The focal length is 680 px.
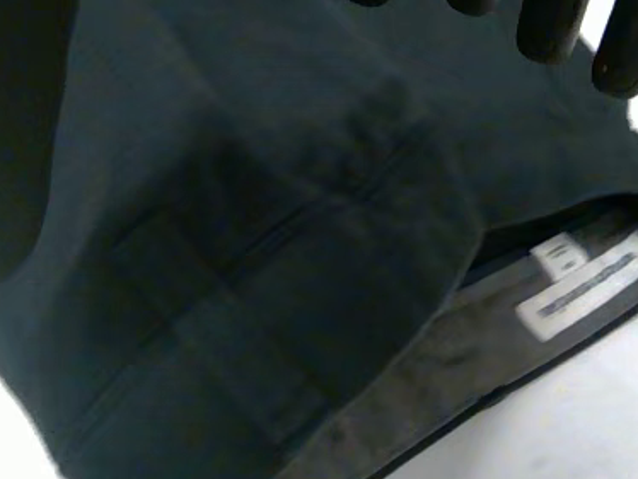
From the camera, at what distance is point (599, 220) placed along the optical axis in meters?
0.27

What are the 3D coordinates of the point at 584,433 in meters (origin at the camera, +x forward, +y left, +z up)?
(0.234, -0.094, -0.069)

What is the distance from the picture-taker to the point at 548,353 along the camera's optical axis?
24.7 centimetres

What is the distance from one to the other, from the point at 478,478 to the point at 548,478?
0.03 meters

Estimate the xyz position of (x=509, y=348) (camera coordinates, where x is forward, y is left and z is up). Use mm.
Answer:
(244, -70, -40)

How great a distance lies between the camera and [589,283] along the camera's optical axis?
266 millimetres

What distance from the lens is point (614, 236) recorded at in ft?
0.91

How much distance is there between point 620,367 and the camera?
252 mm

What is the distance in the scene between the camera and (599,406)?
9.49 inches

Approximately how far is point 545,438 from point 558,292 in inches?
2.34

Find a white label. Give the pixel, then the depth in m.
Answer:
(589, 285), 0.265 m

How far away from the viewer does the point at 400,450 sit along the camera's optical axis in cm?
21.8

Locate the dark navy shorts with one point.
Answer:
(255,248)

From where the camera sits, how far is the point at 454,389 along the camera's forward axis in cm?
23.2
